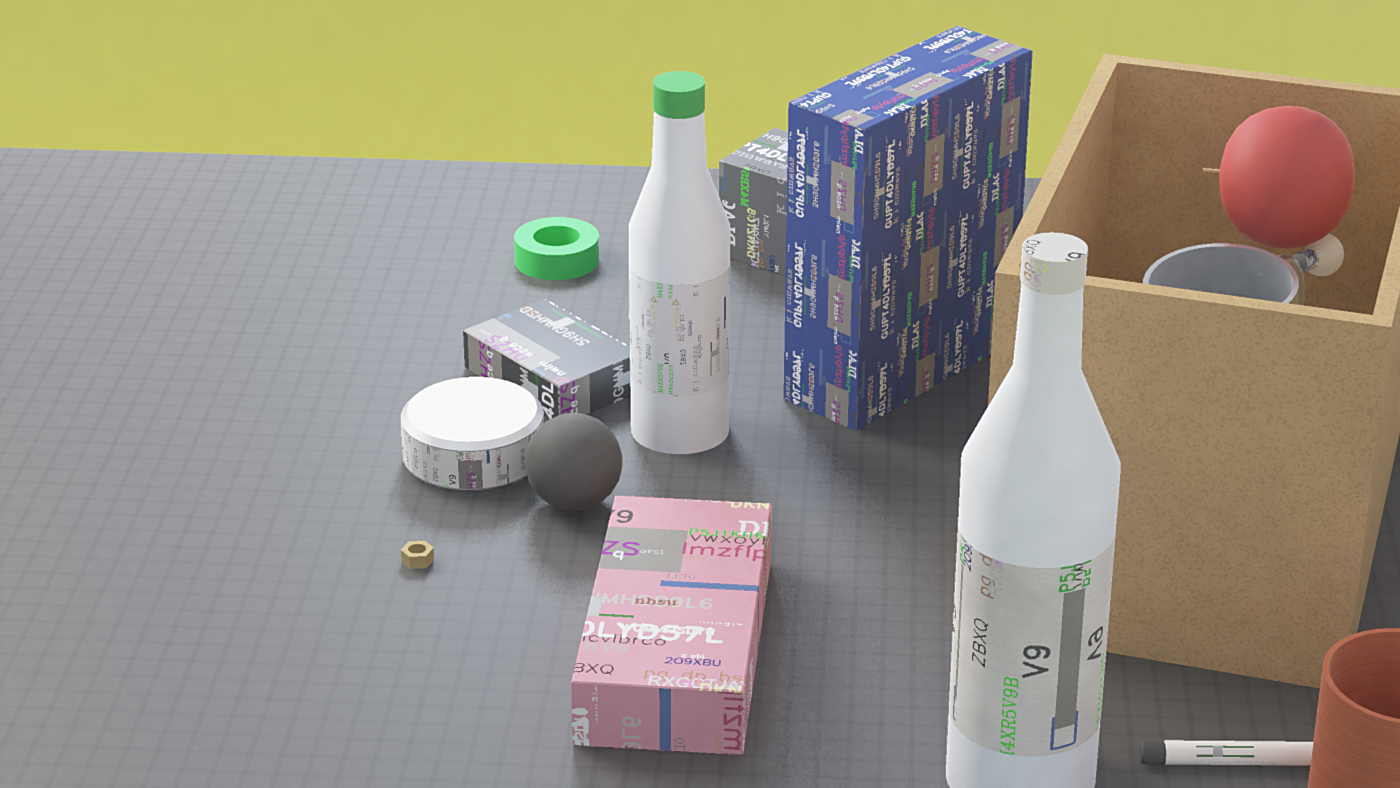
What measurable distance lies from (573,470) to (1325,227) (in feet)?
1.463

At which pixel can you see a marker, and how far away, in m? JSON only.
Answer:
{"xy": [1225, 753], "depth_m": 1.527}

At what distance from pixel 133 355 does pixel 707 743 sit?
1.850 feet

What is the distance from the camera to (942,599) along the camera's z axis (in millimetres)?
1668

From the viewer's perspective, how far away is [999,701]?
1.462m

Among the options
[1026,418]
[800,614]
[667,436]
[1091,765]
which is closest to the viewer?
[1026,418]

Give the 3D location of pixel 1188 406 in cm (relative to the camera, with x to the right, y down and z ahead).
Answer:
(25.1, 0.6, 153.7)

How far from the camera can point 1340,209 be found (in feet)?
5.486

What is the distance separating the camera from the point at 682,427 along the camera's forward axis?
70.79 inches

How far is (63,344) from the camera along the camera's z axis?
192.8cm

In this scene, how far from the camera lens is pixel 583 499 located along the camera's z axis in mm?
1725

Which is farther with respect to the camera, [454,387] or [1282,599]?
[454,387]

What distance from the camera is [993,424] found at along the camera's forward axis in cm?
141.3

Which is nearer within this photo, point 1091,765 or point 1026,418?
point 1026,418

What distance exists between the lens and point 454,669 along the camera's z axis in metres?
1.608

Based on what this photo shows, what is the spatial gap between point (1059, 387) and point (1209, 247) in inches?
11.93

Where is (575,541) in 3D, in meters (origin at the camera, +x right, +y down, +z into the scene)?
(-0.072, 0.085, 1.721)

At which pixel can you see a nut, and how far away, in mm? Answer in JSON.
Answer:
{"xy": [417, 554], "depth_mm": 1693}

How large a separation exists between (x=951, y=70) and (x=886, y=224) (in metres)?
0.106
